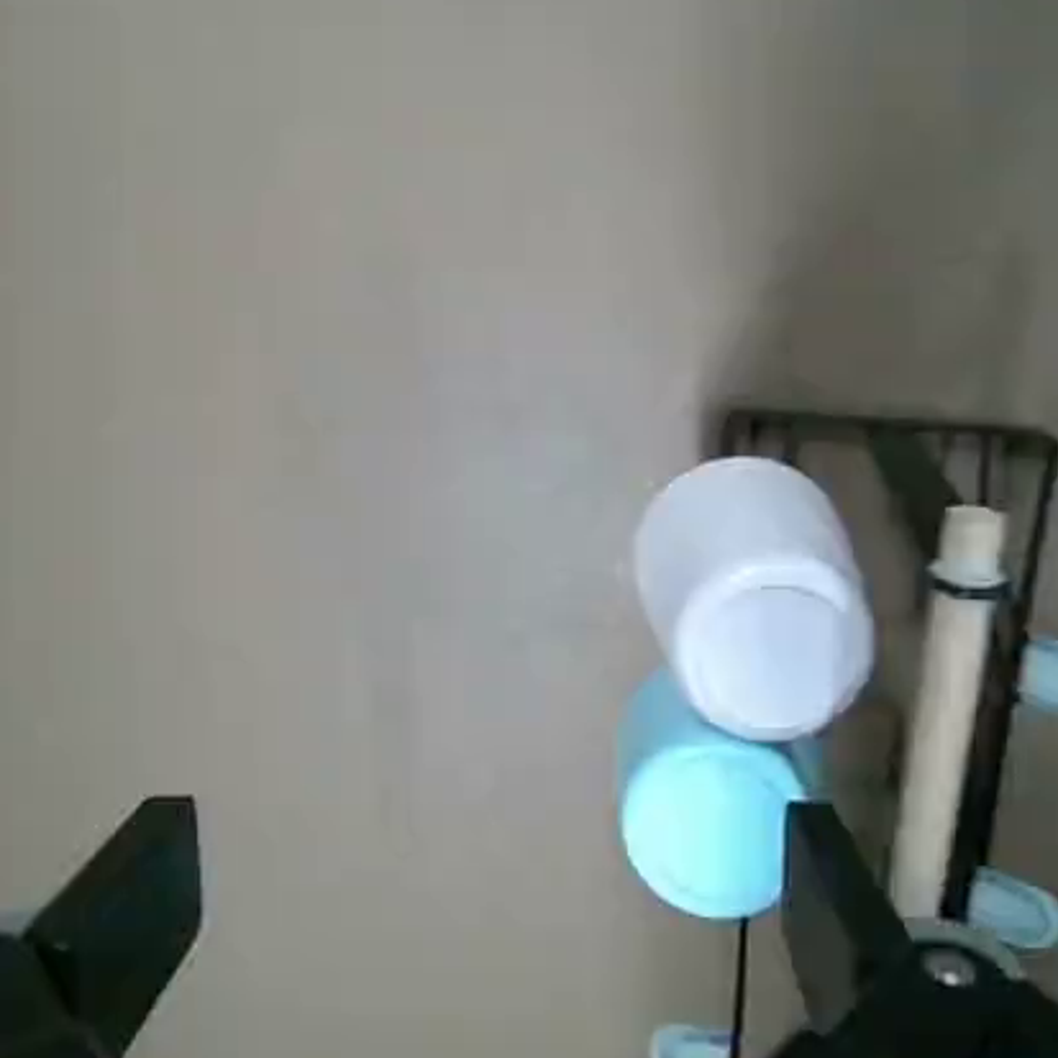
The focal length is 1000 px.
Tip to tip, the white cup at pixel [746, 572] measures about 3.5 in.
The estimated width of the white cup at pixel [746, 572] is 2.3 in.
